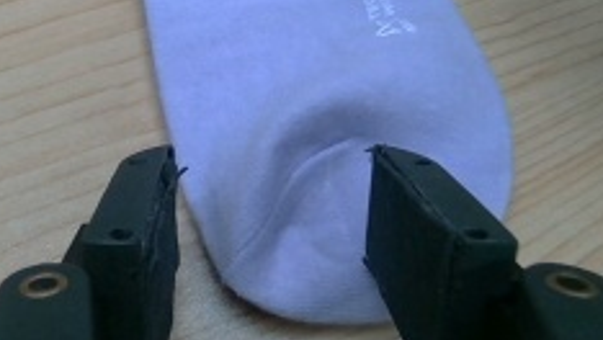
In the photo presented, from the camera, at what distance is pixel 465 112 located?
0.423 feet

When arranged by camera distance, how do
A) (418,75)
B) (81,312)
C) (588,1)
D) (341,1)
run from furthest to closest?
(588,1)
(341,1)
(418,75)
(81,312)

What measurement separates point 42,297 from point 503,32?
0.14 m

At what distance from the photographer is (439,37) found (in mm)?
149

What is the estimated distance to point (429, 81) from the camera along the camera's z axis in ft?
0.43

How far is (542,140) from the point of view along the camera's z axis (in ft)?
0.49

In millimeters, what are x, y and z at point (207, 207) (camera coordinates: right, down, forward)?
(-18, 7, 104)

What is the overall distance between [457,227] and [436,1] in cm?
9.8

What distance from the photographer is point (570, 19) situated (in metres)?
0.17

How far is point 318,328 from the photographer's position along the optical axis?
109 mm

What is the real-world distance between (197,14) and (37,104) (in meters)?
0.05

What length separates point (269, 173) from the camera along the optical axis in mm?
102

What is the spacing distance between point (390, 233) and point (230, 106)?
0.150 ft

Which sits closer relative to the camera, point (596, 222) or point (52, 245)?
point (52, 245)

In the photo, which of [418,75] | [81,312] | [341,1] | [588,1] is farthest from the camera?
[588,1]

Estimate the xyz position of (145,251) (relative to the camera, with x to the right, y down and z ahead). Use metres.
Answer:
(-0.021, 0.011, 0.072)

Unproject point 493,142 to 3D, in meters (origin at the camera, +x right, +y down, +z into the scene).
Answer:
(0.042, -0.006, 0.133)

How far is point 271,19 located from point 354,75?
0.03 meters

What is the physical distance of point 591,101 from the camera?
157 millimetres

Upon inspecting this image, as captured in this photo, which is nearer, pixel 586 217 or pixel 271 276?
pixel 271 276

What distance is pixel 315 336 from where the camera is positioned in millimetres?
110

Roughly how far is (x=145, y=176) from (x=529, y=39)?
0.398 feet
